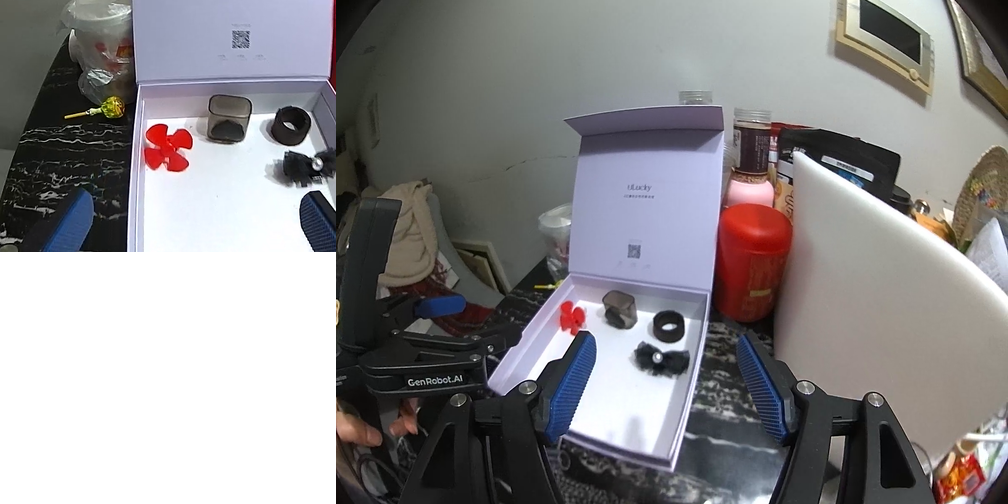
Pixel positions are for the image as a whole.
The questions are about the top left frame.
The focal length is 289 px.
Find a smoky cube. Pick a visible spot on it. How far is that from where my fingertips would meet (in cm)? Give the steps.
Where the fingertips would meet: at (193, 187), depth: about 13.1 cm
Smoky cube: at (229, 119), depth: about 29.7 cm
Forward = object depth - fingertip depth = 29.7 - 13.1 = 16.6 cm
Right of the fingertips: about 3.7 cm
Down from the fingertips: about -2.8 cm
Distance = sqrt(forward^2 + right^2 + down^2) = sqrt(16.6^2 + 3.7^2 + (-2.8)^2) = 17.2 cm
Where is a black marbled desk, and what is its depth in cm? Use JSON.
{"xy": [64, 152], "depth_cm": 31.5}
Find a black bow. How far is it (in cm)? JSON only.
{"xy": [310, 166], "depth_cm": 26.8}
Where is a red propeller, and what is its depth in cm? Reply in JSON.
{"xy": [168, 148], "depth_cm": 29.0}
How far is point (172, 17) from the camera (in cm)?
28.7
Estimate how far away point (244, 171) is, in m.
0.299
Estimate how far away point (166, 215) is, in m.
0.266
